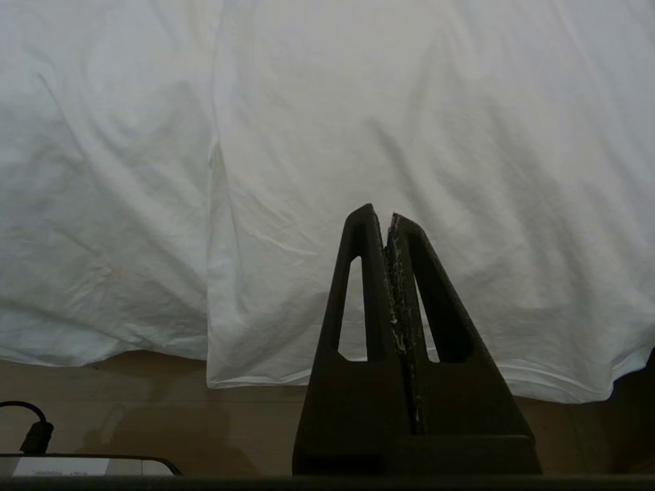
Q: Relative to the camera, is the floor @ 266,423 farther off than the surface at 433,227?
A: yes
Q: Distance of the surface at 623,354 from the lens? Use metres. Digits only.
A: 0.35
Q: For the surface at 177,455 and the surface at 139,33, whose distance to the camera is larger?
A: surface at 177,455
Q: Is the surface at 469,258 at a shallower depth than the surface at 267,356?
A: yes
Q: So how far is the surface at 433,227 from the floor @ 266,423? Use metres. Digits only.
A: 0.54
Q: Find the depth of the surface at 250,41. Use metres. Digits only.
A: 0.38
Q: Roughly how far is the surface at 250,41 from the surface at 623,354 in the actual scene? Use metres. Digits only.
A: 0.41
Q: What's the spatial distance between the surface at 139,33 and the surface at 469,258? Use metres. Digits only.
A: 0.35
